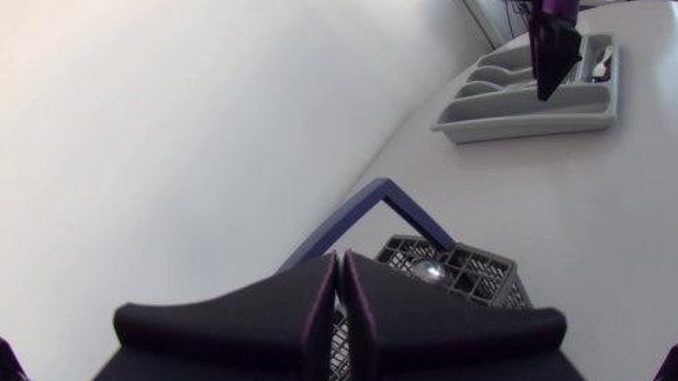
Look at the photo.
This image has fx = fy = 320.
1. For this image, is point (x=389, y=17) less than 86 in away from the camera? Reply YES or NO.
YES
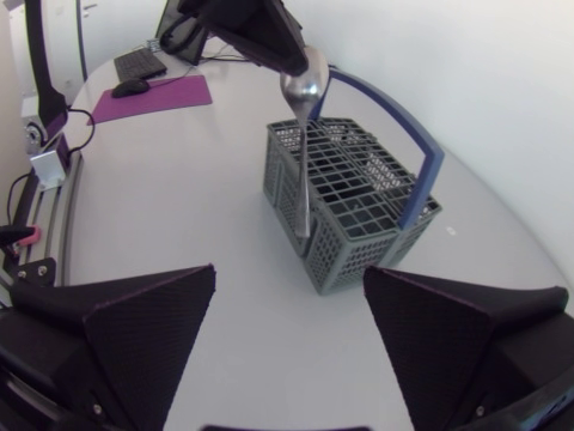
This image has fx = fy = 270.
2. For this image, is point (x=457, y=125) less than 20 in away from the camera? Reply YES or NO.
NO
